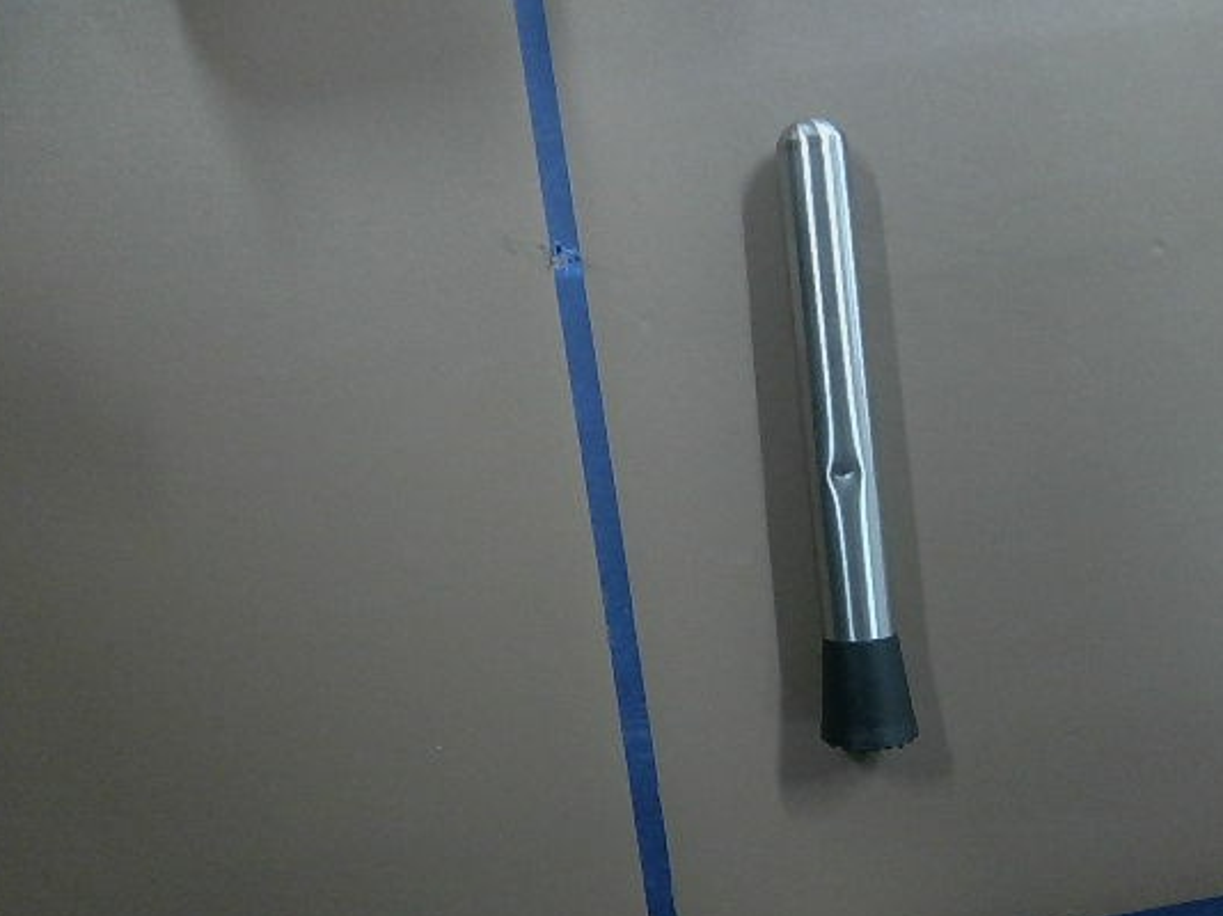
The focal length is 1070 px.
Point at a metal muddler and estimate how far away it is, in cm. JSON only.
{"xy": [864, 685], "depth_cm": 34.8}
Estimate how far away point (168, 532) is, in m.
0.356
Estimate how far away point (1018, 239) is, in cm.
37.2
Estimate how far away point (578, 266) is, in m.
0.363
